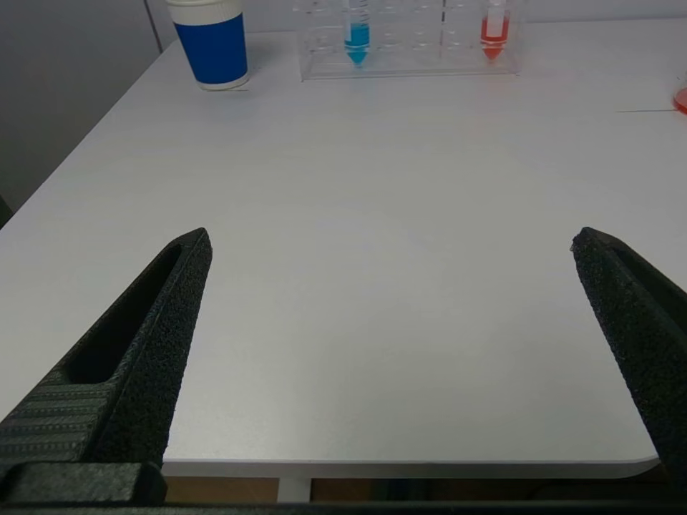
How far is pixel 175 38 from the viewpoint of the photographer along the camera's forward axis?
69.1 cm

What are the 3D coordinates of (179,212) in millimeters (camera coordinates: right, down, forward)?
(-122, -34, 348)

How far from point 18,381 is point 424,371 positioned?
0.705 ft

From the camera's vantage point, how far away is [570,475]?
0.200 m

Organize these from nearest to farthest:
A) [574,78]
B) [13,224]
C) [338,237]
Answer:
[338,237]
[13,224]
[574,78]

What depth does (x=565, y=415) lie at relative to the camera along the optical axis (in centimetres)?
21.2

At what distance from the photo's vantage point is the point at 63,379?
76 millimetres

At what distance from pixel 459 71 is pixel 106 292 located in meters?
0.412

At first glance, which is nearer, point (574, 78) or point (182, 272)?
point (182, 272)

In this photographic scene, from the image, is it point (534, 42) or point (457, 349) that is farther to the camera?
point (534, 42)

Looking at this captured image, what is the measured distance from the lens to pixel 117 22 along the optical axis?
67.0 centimetres

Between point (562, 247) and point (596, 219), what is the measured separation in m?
0.042

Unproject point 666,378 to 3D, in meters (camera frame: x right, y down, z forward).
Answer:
(0.060, 0.022, 0.083)

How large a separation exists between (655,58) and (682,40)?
7.9 centimetres

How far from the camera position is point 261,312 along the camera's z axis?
0.270 m

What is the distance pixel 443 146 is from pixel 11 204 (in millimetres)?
944

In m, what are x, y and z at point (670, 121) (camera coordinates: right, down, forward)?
(0.295, -0.123, 0.402)

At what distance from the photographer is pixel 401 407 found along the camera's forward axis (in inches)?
8.71

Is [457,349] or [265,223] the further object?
[265,223]

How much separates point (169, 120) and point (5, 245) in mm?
193

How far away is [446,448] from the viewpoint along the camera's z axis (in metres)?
0.205

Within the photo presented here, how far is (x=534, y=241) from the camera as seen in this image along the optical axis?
0.979 feet

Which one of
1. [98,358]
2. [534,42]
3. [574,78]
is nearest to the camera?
[98,358]
